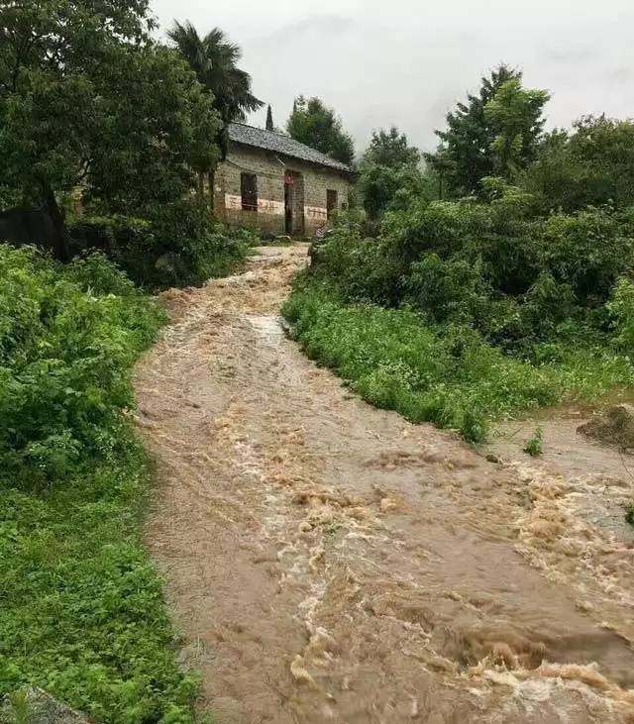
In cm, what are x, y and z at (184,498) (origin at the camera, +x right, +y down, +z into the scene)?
(-145, 150, 705)

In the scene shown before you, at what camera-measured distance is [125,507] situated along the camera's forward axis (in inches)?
255

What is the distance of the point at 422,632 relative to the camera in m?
4.99

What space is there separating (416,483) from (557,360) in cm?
636

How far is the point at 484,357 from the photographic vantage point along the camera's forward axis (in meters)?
12.0

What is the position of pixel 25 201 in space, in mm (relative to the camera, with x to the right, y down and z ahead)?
(-7467, -4107, 16438)

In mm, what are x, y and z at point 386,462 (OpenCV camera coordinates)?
(906, 1297, 8328)

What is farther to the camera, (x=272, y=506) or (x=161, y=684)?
(x=272, y=506)

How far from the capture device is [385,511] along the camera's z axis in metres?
6.98

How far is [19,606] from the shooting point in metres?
4.76

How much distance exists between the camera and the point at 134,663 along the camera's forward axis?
4309mm

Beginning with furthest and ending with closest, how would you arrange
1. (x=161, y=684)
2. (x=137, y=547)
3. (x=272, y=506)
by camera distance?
(x=272, y=506), (x=137, y=547), (x=161, y=684)

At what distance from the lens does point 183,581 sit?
5492mm

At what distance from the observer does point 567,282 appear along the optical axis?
15.2 metres

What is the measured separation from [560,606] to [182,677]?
3.09 m

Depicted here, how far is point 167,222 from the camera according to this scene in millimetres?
17641

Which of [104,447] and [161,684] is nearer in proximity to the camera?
[161,684]

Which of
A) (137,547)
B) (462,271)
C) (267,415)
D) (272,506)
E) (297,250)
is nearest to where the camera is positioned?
(137,547)

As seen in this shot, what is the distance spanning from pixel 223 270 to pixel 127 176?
498cm

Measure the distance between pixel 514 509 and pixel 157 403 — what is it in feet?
18.4

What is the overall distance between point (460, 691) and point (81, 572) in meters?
3.06

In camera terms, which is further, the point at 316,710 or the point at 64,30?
the point at 64,30

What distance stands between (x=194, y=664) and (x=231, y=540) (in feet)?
5.89
